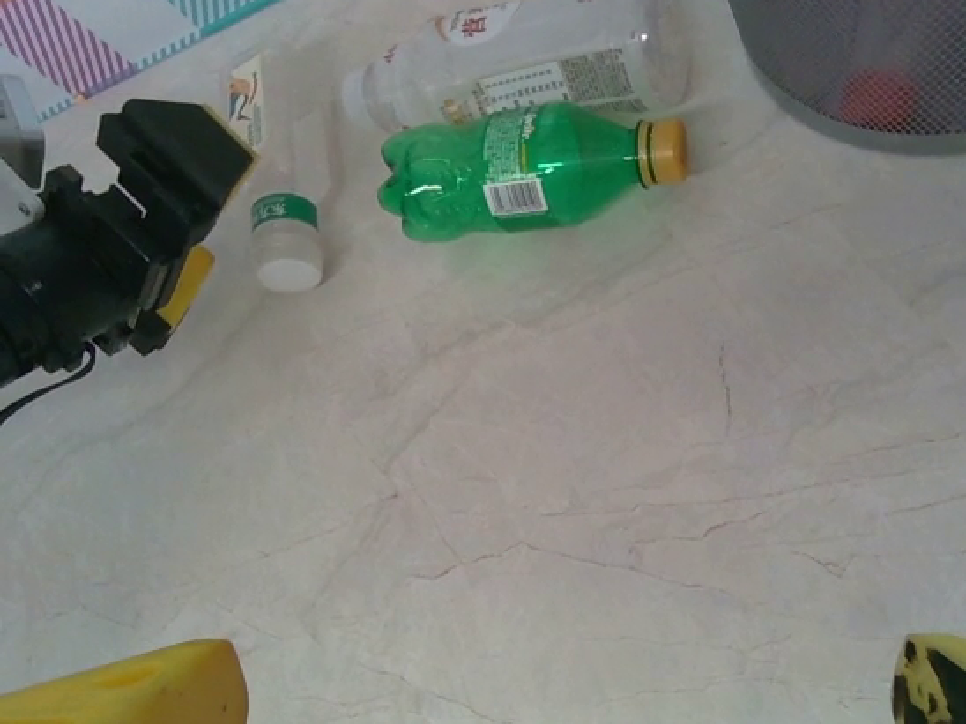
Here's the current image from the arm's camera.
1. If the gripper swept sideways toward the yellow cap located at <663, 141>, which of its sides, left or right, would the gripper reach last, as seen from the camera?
right
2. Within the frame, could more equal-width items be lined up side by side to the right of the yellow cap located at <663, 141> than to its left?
no
